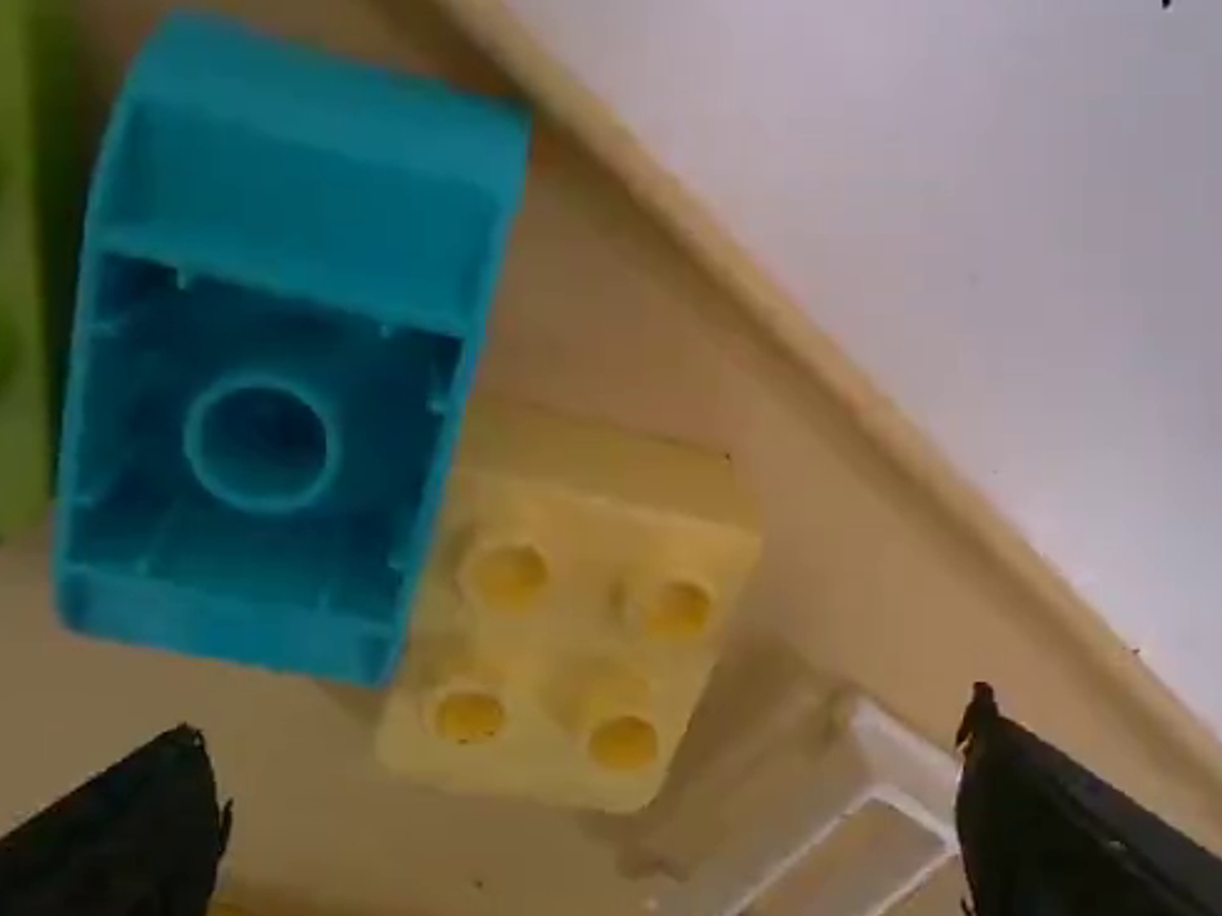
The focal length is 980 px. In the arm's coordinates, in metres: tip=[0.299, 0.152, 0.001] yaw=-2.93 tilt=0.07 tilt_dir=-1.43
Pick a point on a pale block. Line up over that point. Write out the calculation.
Pale block: pixel (578, 611)
Spot straight below the gripper: (590, 734)
Offset right in the picture ≈ -0.002 m
Offset up in the picture ≈ 0.015 m
Picture right, in the arm's axes = (cos(yaw), sin(yaw)) = (cos(-2.93), sin(-2.93)) = (-0.978, -0.210)
Picture up, in the arm's axes = (-sin(yaw), cos(yaw)) = (0.210, -0.978)
Move = offset right · picture right + offset up · picture up = -0.002 · (-0.978, -0.210) + 0.015 · (0.210, -0.978) = (0.005, -0.014) m
Goal = tip + move = (0.299, 0.152) + (0.005, -0.014) = (0.304, 0.138) m
Length of the move = √(0.005² + (-0.014)²) = 0.015 m
Lined up to begin with (within 0.02 m)? 0.015 < 0.02, so yes
